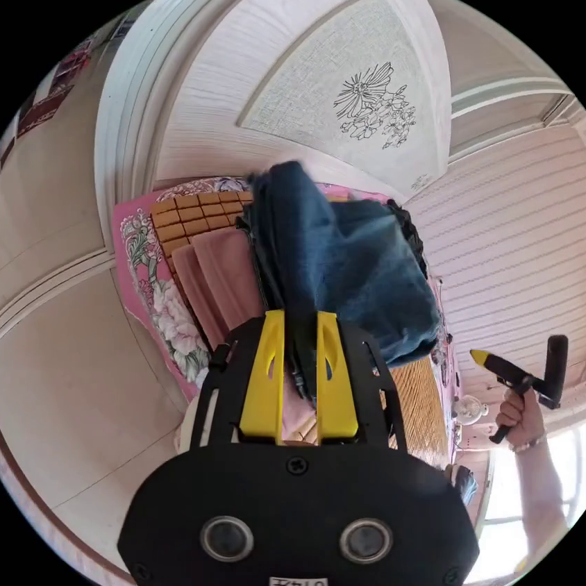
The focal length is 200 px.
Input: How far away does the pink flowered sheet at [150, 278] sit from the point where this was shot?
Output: 20.7 cm
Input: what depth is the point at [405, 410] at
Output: 46.8 cm
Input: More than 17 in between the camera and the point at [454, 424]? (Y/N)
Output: Y
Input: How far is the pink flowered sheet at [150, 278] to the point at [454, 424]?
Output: 194.3 cm
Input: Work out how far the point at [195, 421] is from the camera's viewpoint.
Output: 5.8 cm
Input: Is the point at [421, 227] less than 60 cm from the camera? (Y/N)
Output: N
